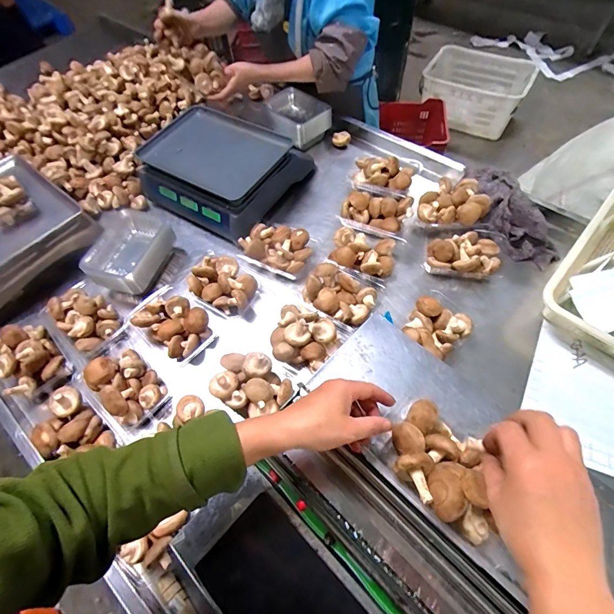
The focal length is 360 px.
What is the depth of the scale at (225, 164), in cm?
92.1
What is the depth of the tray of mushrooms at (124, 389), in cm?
67.2
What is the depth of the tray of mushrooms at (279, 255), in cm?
82.1
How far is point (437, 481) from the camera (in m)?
0.376
